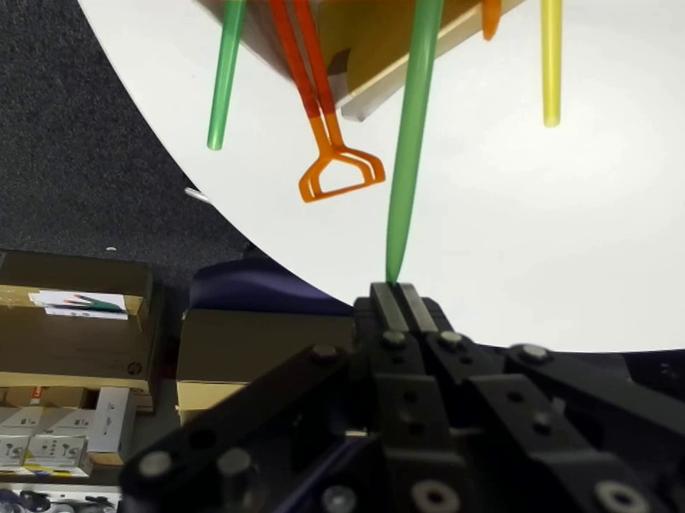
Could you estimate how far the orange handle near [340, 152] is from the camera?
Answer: 24.9 cm
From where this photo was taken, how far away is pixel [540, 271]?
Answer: 55.9 cm
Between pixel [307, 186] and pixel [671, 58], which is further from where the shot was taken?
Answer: pixel [671, 58]
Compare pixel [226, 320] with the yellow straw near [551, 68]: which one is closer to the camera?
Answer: the yellow straw near [551, 68]
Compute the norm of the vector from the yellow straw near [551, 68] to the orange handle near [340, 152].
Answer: 18.7 cm
